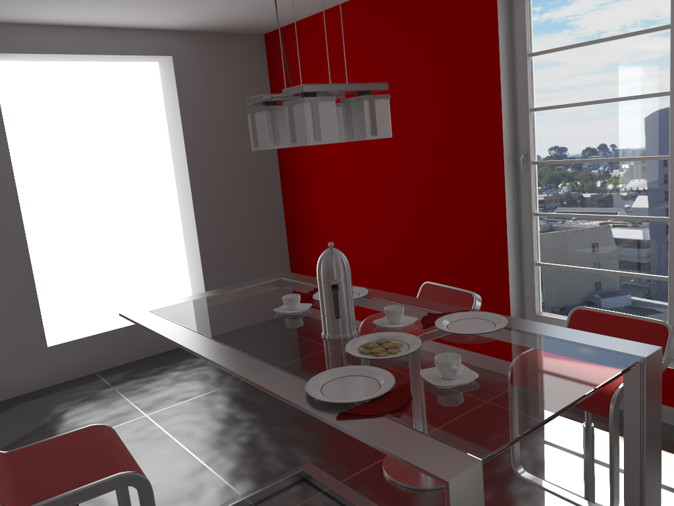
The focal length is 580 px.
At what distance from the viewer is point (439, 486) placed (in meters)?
2.64

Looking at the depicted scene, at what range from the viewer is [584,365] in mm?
1386

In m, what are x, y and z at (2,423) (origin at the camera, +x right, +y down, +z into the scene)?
(-2.18, 1.11, 3.80)

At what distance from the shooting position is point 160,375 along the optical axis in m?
4.38

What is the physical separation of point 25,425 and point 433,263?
2891 millimetres

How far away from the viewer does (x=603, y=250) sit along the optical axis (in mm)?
3255

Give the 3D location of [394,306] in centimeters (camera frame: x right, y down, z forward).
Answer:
(18, 17, 185)

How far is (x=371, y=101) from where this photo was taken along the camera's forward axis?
164 centimetres

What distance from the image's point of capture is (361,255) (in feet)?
15.5

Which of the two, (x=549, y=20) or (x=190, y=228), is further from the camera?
(x=190, y=228)

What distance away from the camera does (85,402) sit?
4.01 m

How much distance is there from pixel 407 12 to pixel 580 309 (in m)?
2.46

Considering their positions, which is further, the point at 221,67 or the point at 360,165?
the point at 221,67

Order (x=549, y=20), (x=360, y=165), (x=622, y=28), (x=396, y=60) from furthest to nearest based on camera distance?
1. (x=360, y=165)
2. (x=396, y=60)
3. (x=549, y=20)
4. (x=622, y=28)

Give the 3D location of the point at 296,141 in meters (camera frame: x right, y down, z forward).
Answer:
(-0.11, -0.30, 1.57)

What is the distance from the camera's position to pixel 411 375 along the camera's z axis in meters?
1.43

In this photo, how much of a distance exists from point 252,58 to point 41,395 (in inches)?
127

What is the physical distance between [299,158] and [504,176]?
2.15 m

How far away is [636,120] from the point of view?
299cm

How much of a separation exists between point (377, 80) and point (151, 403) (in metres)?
2.74

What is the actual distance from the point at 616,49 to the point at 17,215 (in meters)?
3.96

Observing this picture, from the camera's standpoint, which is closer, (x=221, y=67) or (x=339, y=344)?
(x=339, y=344)

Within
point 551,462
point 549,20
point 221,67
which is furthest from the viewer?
point 221,67
